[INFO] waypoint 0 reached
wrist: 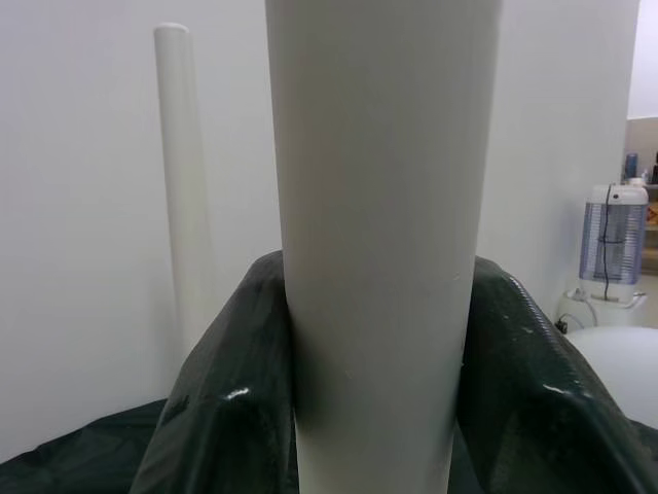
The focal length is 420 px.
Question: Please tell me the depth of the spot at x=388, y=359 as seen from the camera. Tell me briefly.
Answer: It's 2.6 inches away.

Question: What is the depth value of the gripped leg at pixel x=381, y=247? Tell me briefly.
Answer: The depth is 2.4 inches.

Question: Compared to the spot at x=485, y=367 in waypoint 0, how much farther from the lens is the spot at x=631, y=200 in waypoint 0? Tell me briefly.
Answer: 32.9 inches behind.

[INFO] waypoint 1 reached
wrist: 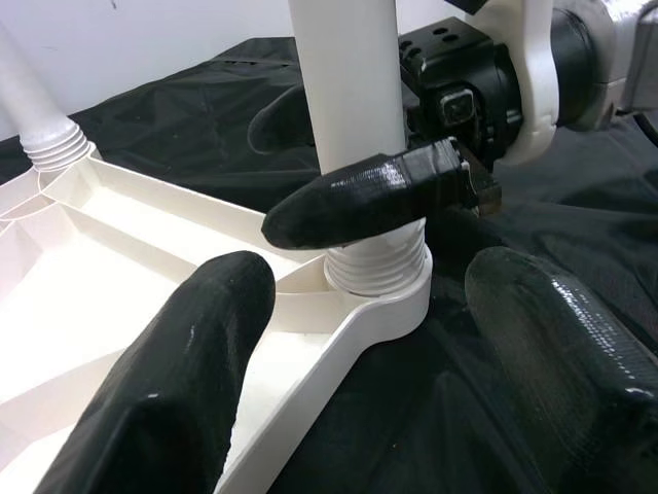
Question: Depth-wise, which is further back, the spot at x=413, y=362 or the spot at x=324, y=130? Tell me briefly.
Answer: The spot at x=413, y=362 sits farther back.

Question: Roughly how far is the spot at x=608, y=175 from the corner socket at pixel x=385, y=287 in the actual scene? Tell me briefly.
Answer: approx 7.0 inches

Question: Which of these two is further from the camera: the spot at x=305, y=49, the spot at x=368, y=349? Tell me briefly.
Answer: The spot at x=368, y=349 is more distant.

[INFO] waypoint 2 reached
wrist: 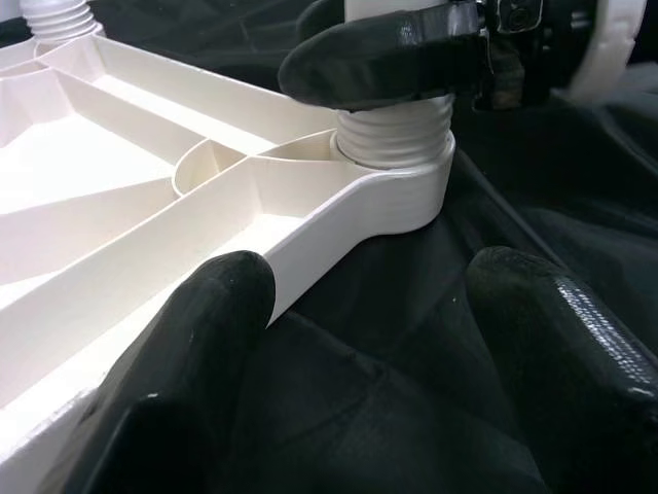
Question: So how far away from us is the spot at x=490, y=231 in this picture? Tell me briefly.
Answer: It's 6.8 inches away.

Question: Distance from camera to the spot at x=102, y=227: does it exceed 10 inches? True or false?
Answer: false

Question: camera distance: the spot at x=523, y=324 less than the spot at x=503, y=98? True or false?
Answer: true

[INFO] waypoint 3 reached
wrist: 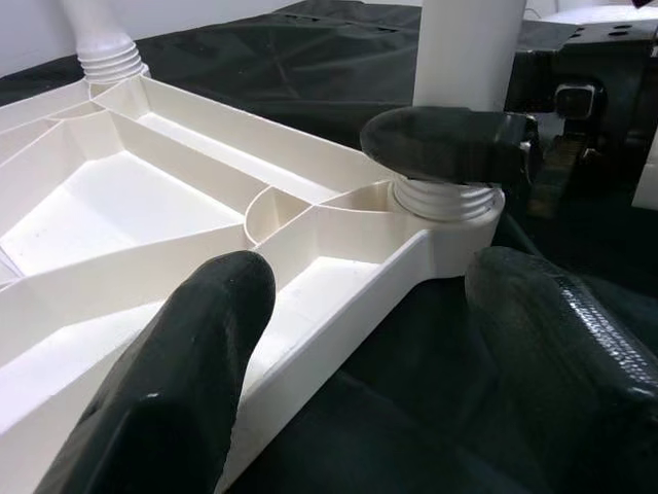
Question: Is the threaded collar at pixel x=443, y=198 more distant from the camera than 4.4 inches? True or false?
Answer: true

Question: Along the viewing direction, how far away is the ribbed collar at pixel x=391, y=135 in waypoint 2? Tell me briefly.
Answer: Depth: 5.9 inches.

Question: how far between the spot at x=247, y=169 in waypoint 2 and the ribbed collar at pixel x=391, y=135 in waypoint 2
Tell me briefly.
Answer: Somewhere around 3.0 inches.

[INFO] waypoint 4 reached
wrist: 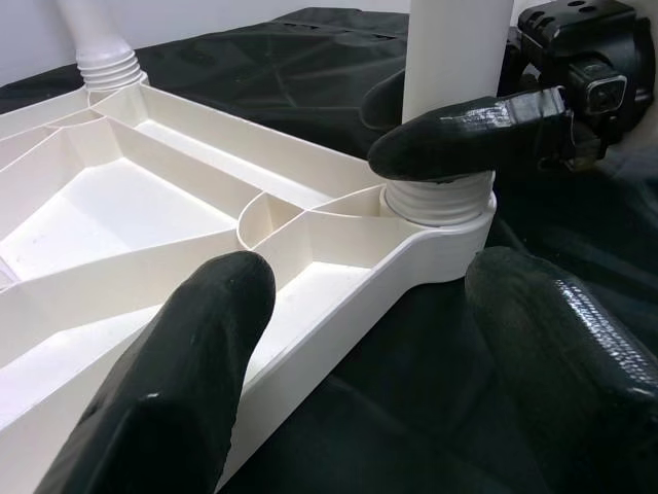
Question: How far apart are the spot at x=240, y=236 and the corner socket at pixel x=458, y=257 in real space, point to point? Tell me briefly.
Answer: I'd say 3.6 inches.

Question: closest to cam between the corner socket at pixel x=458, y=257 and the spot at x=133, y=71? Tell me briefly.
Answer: The corner socket at pixel x=458, y=257 is nearer the lens.

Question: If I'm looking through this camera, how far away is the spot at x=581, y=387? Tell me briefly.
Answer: Close to 2.3 inches.

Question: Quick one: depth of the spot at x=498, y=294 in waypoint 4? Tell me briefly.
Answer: It's about 3.2 inches away.

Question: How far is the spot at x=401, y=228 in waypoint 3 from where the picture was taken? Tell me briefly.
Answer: 7.2 inches or so.

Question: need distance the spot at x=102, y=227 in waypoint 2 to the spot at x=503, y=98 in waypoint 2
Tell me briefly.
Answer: They're about 6.6 inches apart.

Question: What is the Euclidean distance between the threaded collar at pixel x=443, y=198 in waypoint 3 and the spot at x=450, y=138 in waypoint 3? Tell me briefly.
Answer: Around 1.3 inches, point to point.

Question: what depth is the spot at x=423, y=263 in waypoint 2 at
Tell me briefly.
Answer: That's 6.5 inches.

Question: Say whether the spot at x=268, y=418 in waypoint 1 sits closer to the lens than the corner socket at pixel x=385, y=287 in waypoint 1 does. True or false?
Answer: true

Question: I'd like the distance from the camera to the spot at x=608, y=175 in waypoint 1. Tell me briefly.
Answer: Looks like 10.0 inches.

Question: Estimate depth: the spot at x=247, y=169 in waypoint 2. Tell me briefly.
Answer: Roughly 7.7 inches from the viewpoint.

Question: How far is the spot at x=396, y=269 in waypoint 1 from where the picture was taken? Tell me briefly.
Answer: That's 6.8 inches.

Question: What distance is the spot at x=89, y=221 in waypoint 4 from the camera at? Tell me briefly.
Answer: Looks like 9.6 inches.

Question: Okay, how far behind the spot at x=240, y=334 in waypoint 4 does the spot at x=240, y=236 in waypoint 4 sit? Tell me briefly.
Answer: Estimated 3.9 inches.

